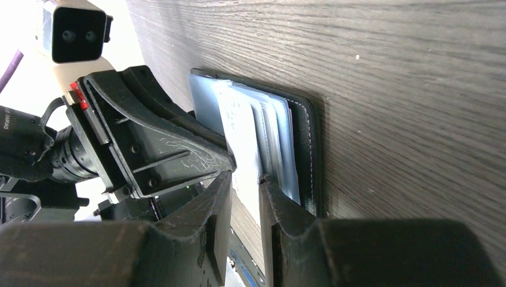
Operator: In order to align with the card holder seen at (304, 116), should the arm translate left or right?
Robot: right
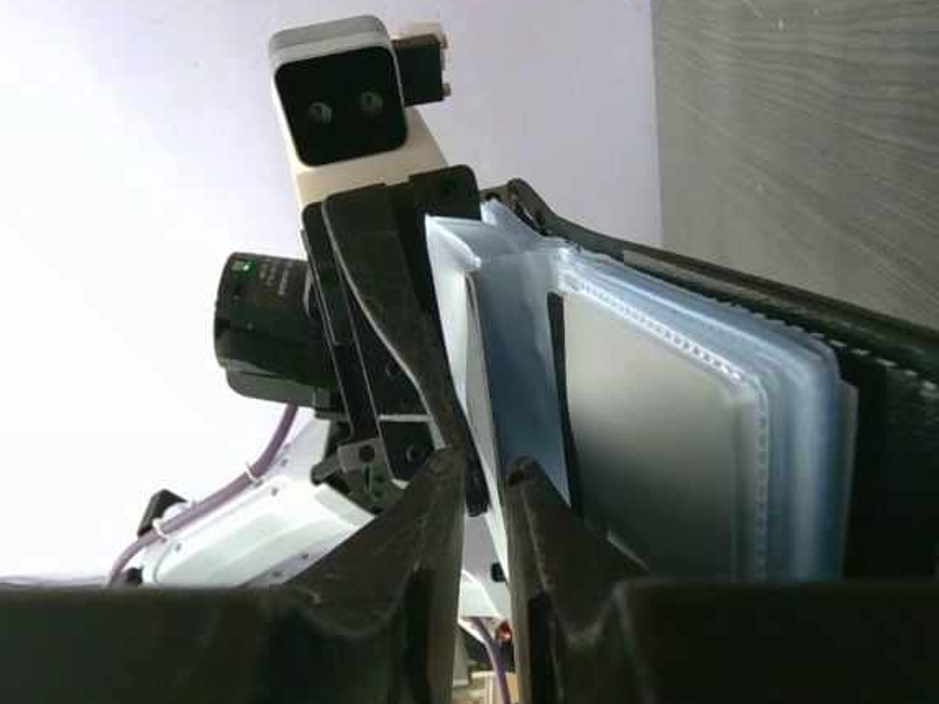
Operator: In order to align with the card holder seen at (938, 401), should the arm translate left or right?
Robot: right
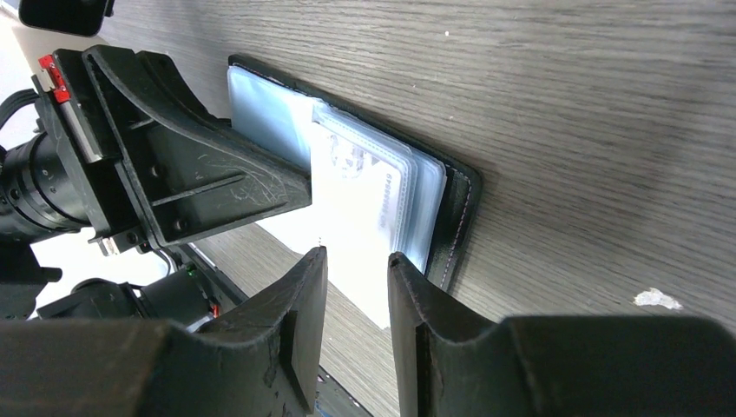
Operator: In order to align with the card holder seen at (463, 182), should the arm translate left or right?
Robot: right
